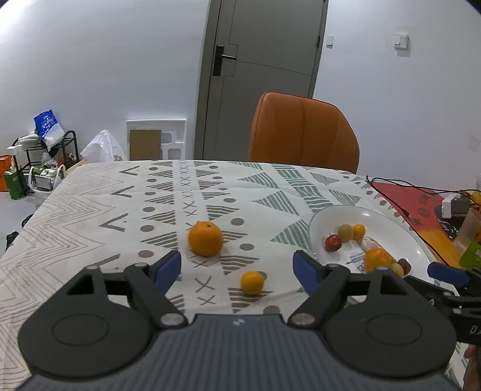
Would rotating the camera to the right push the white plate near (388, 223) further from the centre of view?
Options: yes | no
no
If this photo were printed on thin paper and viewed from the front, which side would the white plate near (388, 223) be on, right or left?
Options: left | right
right
